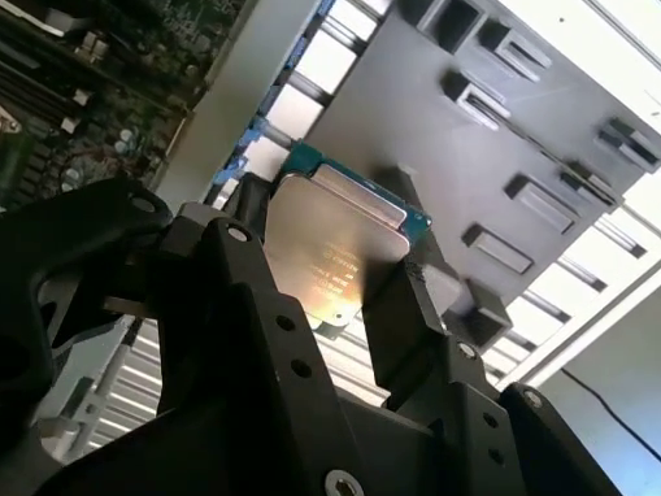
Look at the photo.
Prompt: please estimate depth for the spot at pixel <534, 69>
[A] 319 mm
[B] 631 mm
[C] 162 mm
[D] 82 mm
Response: A

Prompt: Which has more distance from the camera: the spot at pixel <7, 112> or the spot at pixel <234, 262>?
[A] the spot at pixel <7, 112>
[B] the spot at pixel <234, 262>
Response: A

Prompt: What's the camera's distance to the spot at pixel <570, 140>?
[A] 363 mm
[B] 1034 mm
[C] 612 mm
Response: A

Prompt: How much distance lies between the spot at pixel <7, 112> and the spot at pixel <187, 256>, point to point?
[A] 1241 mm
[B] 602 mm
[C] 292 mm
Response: C

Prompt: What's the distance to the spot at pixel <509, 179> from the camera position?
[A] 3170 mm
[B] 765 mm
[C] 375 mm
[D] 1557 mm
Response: C

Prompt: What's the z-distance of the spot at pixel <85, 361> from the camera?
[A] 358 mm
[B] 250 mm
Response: B

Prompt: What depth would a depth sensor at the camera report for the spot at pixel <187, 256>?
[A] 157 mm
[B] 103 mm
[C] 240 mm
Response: B

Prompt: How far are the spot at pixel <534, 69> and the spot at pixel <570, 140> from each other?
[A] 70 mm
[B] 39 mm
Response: A

